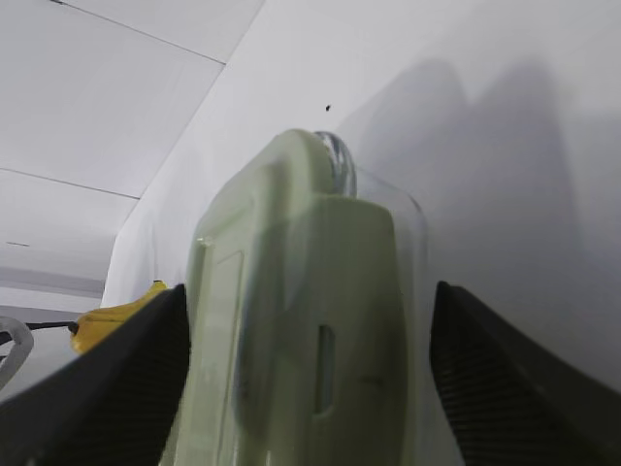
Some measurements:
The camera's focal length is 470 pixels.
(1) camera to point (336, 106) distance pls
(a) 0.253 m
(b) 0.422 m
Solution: a
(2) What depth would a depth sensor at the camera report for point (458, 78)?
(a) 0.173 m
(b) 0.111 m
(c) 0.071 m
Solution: a
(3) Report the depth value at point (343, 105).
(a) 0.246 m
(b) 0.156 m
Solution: a
